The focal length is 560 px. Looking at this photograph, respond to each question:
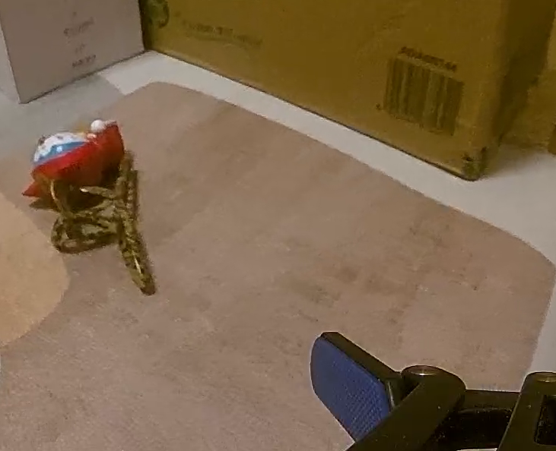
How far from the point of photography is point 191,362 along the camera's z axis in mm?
274

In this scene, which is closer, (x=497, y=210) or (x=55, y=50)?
(x=497, y=210)

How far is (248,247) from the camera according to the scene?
0.333m

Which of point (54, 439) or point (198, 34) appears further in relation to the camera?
point (198, 34)

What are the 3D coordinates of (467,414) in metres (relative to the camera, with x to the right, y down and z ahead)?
(0.033, 0.031, 0.089)

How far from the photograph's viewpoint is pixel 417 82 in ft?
1.202

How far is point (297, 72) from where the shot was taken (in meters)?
0.424

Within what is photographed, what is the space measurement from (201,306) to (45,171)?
127mm

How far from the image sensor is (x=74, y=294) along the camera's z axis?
11.73 inches

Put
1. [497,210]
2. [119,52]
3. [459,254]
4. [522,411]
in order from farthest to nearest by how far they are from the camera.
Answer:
[119,52] > [497,210] > [459,254] > [522,411]

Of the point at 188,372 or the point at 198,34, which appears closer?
the point at 188,372

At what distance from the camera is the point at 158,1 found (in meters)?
0.470

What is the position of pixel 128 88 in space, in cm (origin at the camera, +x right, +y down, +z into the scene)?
(-12.4, -11.7, 45.9)

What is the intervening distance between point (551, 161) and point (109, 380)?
1.159ft

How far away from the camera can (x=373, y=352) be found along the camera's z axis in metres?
0.284

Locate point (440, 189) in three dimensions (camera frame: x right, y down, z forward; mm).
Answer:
(112, -24, 380)

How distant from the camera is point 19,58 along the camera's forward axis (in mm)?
412

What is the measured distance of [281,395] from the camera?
0.264 m

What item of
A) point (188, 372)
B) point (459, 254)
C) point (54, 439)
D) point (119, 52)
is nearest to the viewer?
point (54, 439)

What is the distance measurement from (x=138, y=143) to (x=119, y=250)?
107mm

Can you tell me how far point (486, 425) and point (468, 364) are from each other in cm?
20.5

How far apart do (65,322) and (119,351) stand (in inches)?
1.40

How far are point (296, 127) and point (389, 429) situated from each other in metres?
0.360
